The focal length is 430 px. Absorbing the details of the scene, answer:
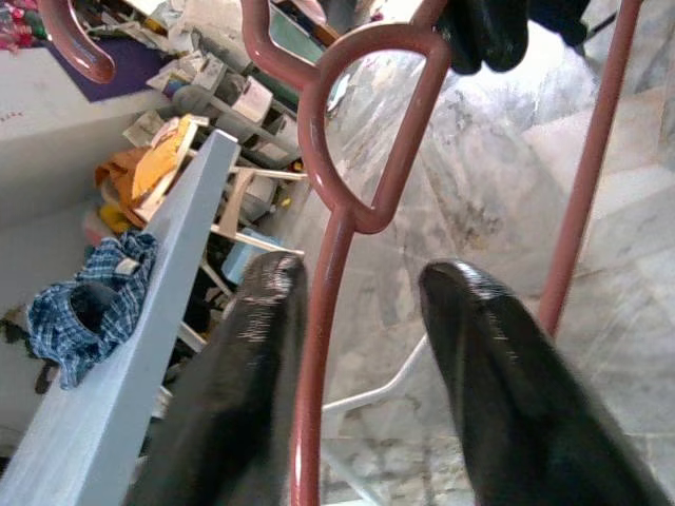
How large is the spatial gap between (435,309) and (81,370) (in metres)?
0.698

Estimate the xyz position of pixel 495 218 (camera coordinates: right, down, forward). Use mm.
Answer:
(418, -94, 1177)

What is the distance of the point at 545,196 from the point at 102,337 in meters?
1.007

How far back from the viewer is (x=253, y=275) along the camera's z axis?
8.4cm

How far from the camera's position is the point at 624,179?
37.19 inches

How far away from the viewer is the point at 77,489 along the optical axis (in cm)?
40.8

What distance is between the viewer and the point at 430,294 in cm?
9.1

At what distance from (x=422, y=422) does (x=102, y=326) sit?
2.644ft

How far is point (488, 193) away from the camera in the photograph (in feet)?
4.055

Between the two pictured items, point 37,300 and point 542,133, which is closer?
point 37,300

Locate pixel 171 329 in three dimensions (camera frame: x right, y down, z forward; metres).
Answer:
(-0.212, 0.095, 0.533)

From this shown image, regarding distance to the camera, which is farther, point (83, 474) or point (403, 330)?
point (403, 330)

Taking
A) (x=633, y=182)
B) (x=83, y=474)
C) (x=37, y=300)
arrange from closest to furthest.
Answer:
(x=83, y=474)
(x=37, y=300)
(x=633, y=182)

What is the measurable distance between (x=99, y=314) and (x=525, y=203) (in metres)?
0.990

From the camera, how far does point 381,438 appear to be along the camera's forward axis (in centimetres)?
116.2

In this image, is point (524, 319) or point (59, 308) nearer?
point (524, 319)

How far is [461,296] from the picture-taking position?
0.079 meters

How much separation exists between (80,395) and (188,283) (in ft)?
0.774

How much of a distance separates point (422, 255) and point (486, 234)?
22.8 cm

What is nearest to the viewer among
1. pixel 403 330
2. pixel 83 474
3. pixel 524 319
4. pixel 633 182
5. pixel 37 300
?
pixel 524 319

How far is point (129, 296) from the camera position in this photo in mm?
568

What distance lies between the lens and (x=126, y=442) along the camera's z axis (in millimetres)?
447

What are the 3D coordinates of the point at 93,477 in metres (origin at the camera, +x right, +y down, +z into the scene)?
(-0.241, 0.216, 0.417)
